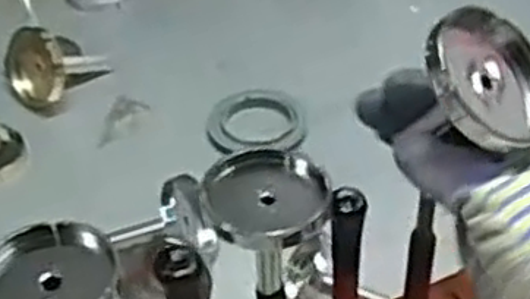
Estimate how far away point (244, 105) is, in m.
0.790
